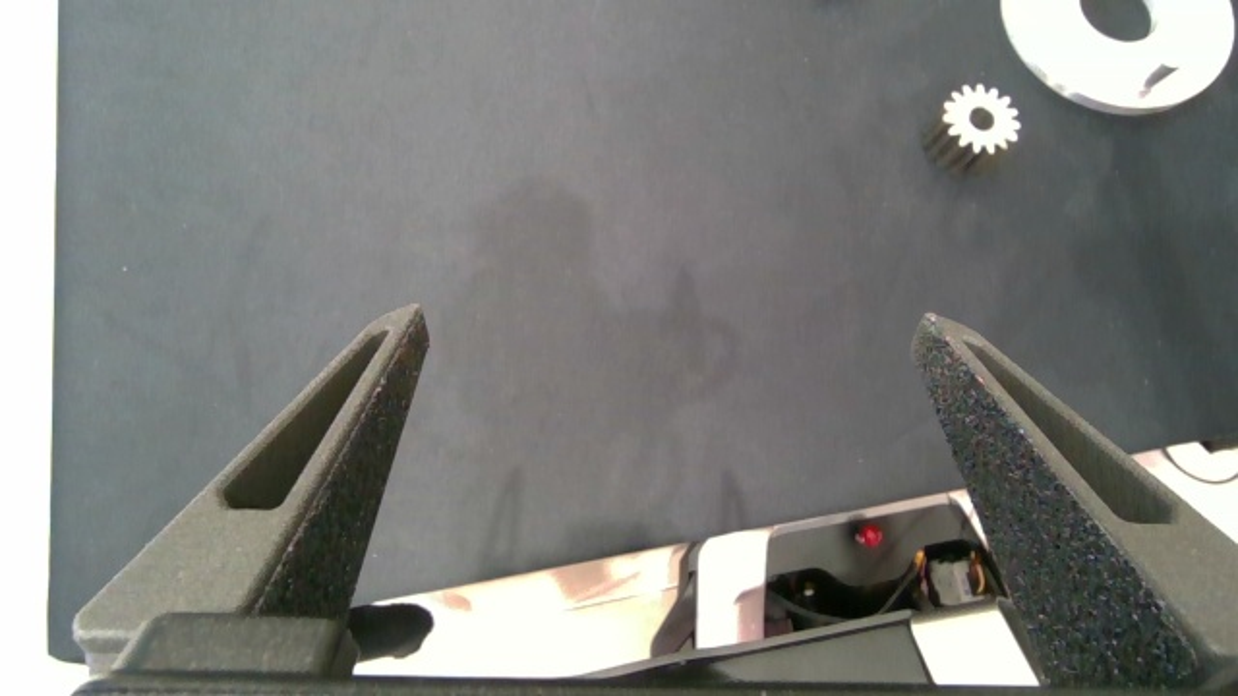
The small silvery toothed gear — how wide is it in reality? 3.9 centimetres
